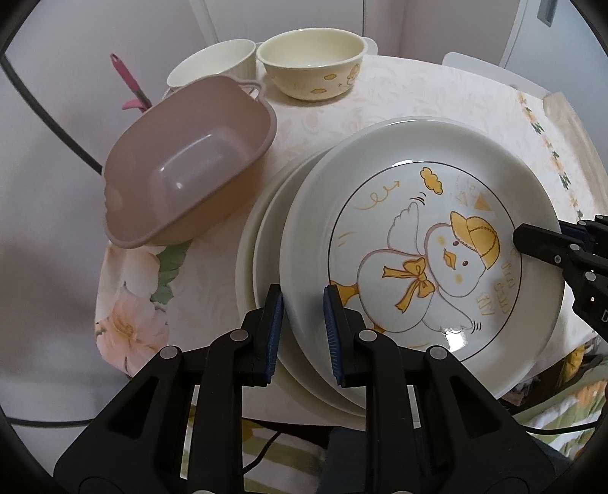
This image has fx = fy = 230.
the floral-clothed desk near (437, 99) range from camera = 215 mm
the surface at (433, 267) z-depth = 138 mm
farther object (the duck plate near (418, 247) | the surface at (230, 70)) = The surface at (230, 70)
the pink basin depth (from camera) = 215 mm
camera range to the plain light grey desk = Not in view
